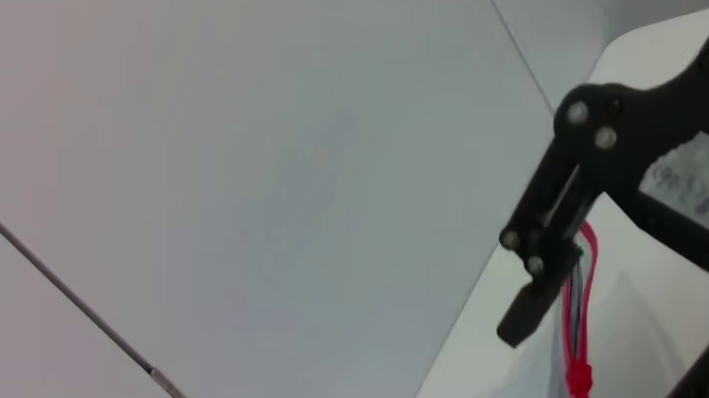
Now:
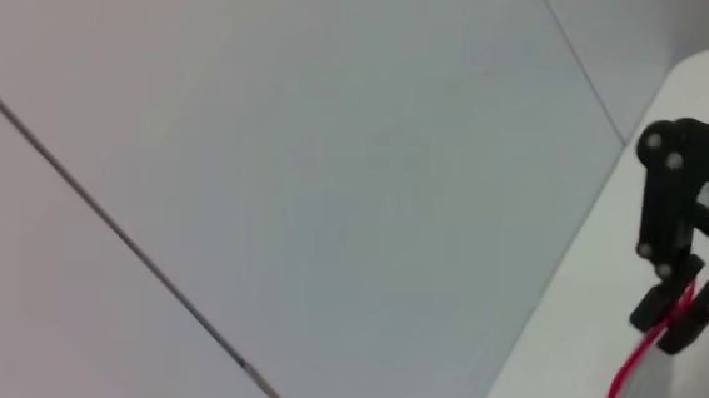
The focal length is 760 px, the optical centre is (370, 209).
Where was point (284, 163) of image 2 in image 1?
[192, 146]
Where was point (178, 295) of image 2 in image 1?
[70, 297]
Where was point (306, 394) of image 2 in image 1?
out of view
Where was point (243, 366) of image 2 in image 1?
[149, 371]
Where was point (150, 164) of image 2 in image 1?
[32, 150]
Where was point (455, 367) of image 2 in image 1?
[387, 360]
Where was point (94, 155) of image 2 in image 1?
out of view
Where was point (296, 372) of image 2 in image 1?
[211, 375]
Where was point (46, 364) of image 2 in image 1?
out of view
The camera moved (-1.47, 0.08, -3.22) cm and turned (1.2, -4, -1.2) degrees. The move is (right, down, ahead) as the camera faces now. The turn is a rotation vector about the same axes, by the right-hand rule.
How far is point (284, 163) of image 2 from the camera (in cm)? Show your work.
Match in image 1: (192, 146)
Lens distortion: small
Without the rotation = (192, 146) rotated by (-1.2, 4, 1.2) degrees = (249, 160)
Disparity in x = 249 − 284 = -35 px
Pixels from centre = 249 − 370 = -121 px
Depth = (focal length × move right − pixels from centre × move ahead) ÷ disparity = (760 × (-1.47) − (-121) × (-3.22)) ÷ (-35) = (-1117.2 − 389.62) ÷ (-35) = -1506.82 ÷ (-35) = 43.1 cm
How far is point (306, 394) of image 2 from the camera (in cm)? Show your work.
Match in image 1: out of view, so can't triangulate
Depth ≈ 42.9 cm
